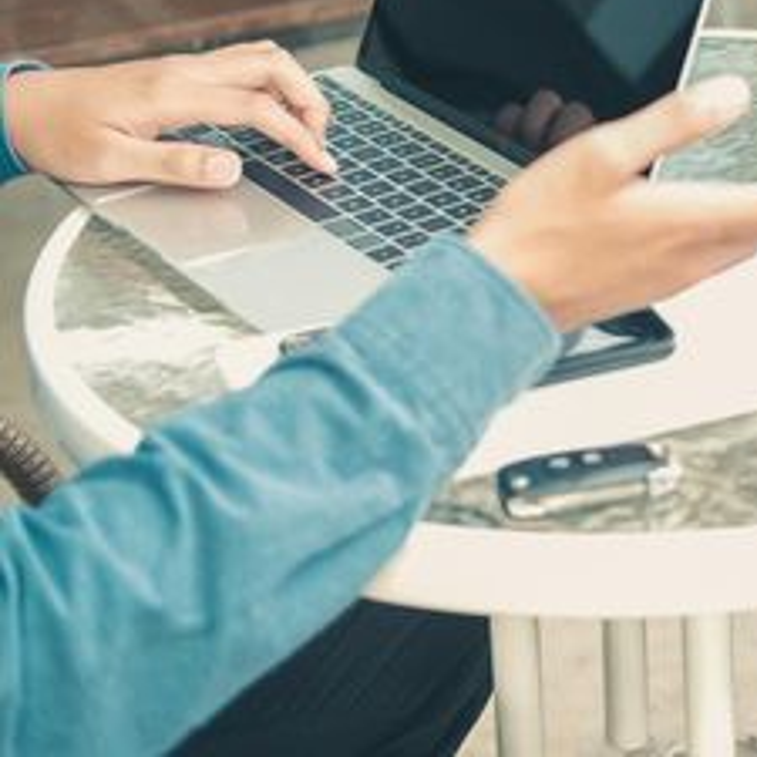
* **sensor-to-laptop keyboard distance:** 2.03 meters
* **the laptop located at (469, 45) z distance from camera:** 2.06 meters
